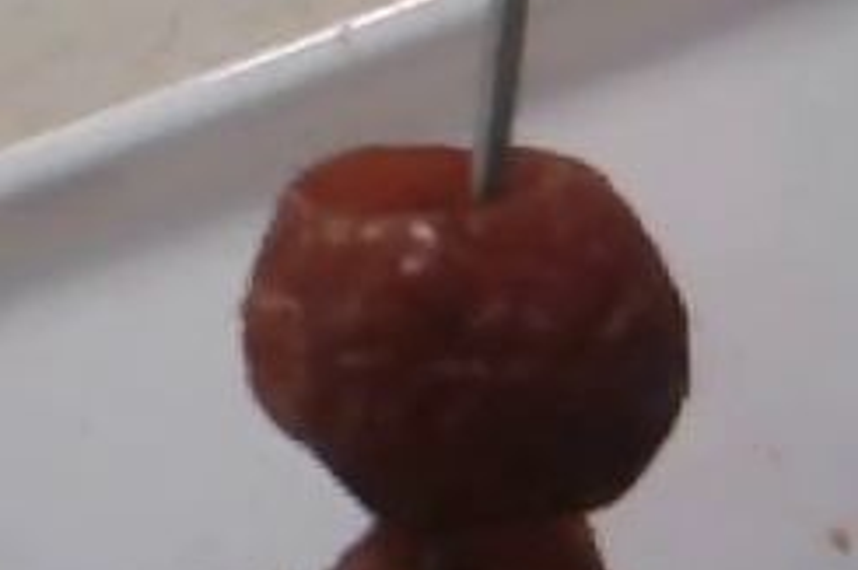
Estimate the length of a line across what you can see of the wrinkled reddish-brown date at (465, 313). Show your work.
Physical size: about 2.3 cm
Edge pixels: (465, 155), (465, 522)
Size in pixels = 522 - 155 = 367 px
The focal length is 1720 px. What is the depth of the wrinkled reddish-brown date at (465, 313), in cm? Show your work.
Depth = focal length * physical size / size in pixels = 1720 * 2.3 / 367 = 10.8 cm
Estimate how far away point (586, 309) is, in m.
0.105
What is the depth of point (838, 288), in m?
0.239
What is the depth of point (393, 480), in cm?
10.5
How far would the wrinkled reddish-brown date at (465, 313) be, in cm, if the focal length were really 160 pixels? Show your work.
Depth = focal length * physical size / size in pixels = 160 * 2.3 / 367 = 1.0 cm
